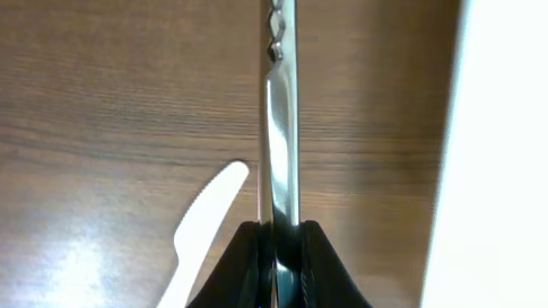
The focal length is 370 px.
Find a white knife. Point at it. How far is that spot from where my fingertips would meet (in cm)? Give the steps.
Where the fingertips would meet: pixel (279, 241), depth ≈ 9.5 cm
White knife: pixel (198, 228), depth ≈ 24.5 cm
Ahead = object depth - fingertip depth = 24.5 - 9.5 = 15.0 cm
Right of the fingertips ≈ -5.6 cm
Down from the fingertips ≈ 4.4 cm
Straight-line distance = sqrt(ahead^2 + right^2 + down^2) = sqrt(15.0^2 + (-5.6)^2 + 4.4^2) = 16.6 cm
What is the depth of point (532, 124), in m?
0.229
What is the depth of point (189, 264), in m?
0.251
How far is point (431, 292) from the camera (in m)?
0.257
